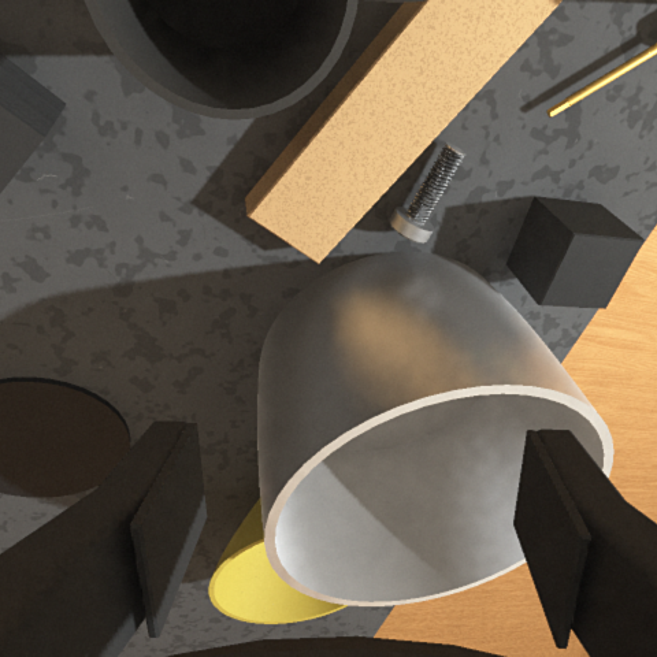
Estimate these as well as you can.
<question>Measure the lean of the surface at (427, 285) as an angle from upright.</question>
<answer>4°</answer>
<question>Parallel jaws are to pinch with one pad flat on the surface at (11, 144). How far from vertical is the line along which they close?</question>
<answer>0°</answer>
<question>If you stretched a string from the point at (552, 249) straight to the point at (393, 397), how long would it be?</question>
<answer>130 mm</answer>
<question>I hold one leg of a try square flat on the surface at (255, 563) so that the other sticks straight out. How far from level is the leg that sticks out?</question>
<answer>32°</answer>
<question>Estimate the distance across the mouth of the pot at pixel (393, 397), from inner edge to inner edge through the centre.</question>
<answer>165 mm</answer>
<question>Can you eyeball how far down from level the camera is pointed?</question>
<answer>51°</answer>
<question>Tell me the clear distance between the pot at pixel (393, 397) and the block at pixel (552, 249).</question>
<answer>10 mm</answer>
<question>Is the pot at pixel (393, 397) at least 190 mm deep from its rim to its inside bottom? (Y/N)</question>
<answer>N</answer>
